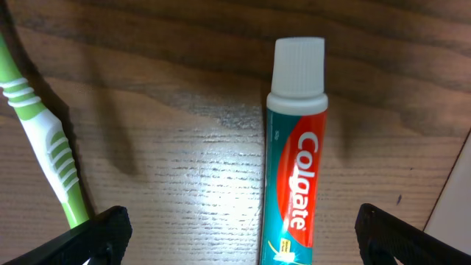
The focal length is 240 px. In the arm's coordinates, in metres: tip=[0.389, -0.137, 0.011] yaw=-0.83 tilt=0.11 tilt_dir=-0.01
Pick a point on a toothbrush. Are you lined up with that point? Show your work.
Toothbrush: at (41, 124)
Going straight down, the gripper lands at: (232, 187)
Error right in the image ≈ -0.071 m
Error up in the image ≈ 0.036 m
Image right, in the arm's axes = (cos(yaw), sin(yaw)) = (cos(-0.83), sin(-0.83)) = (0.675, -0.738)
Image up, in the arm's axes = (-sin(yaw), cos(yaw)) = (0.738, 0.675)
Move = error right × image right + error up × image up = -0.071 × (0.675, -0.738) + 0.036 × (0.738, 0.675) = (-0.021, 0.077) m
Target = tip + move = (0.389, -0.137) + (-0.021, 0.077) = (0.368, -0.060) m
Distance to move = √((-0.021)² + 0.077²) = 0.080 m
Lined up (within 0.02 m)? 0.080 ≥ 0.02, so no
